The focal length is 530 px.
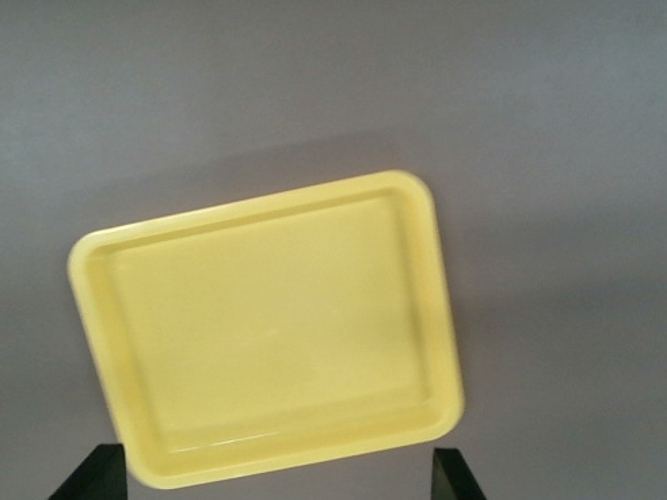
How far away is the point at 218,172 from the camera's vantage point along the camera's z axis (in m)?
0.485

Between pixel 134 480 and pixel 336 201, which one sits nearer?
pixel 336 201

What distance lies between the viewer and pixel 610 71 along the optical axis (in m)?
0.483

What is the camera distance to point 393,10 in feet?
1.536

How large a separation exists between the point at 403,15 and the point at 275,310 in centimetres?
29.3

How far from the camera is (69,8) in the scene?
45.8 centimetres

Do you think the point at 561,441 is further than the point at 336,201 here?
Yes

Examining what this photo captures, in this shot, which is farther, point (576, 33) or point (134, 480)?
point (134, 480)

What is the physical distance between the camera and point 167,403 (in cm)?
52.0

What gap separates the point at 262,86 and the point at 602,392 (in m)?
0.451

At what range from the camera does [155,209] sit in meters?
0.489

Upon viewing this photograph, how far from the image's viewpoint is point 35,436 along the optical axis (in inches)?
20.58

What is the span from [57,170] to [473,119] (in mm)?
386

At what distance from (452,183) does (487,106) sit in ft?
0.247

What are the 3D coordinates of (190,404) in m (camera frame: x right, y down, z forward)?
(-0.145, 0.157, 0.522)

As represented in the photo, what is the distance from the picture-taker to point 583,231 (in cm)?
50.6

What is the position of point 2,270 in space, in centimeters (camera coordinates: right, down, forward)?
(-32.0, 2.0, 49.4)

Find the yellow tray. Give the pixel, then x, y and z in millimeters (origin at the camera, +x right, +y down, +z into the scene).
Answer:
(86, 294), at (-226, 41, 471)
